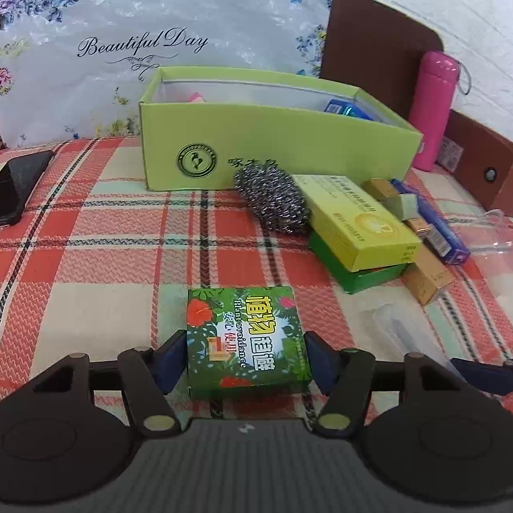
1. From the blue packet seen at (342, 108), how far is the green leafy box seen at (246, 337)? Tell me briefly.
It comes to 309 millimetres.
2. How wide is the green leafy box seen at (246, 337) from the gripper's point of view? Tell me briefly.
I'd put it at 56 millimetres.
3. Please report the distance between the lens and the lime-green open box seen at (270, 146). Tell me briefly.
Around 249 millimetres.
